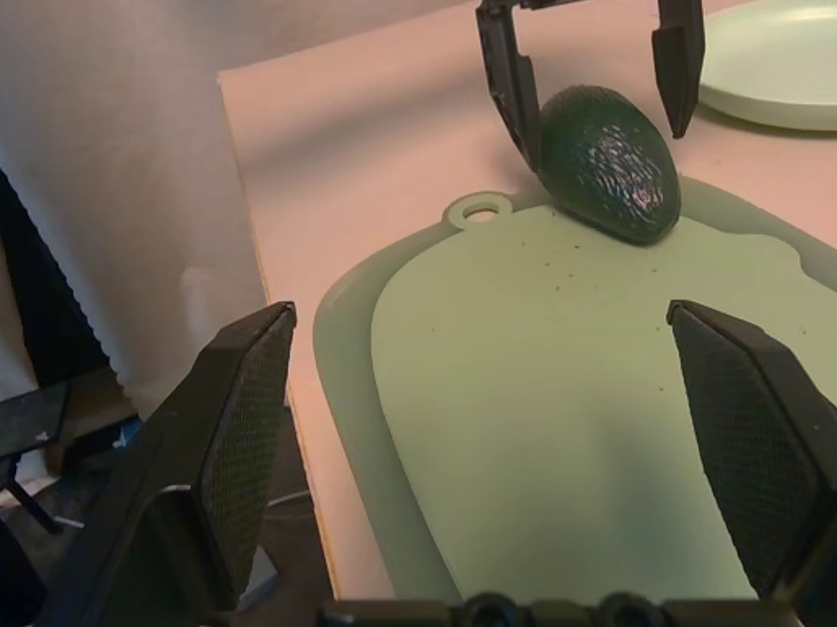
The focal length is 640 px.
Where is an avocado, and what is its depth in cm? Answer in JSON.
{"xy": [606, 163], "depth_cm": 30.3}
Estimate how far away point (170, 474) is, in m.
0.080
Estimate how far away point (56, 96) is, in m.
0.932
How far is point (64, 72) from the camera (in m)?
0.920
